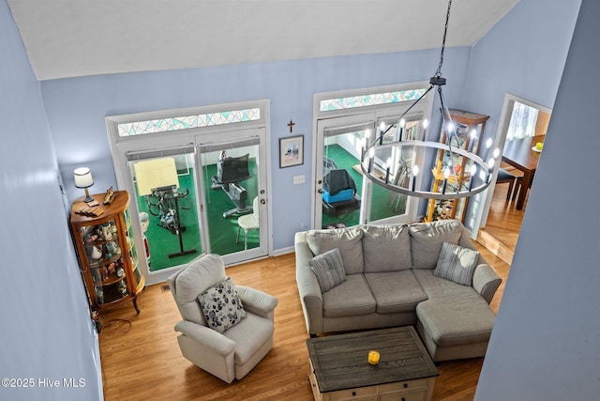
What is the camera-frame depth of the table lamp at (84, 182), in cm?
487.5
